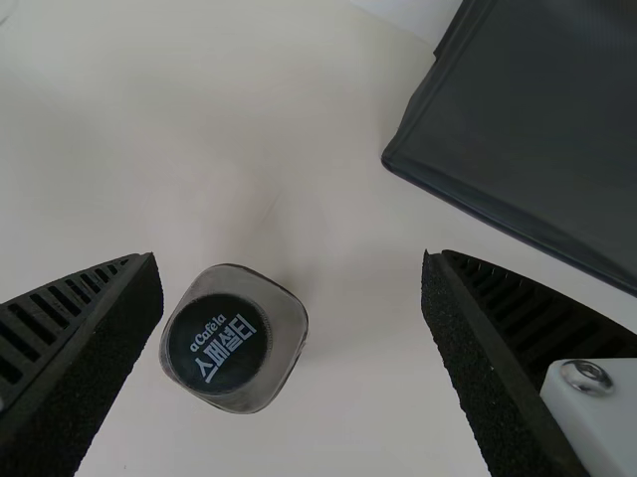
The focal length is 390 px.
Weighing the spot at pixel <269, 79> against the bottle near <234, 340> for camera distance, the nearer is the bottle near <234, 340>.
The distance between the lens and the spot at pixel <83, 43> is 13.5 in.
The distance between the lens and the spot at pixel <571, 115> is 7.6 in.
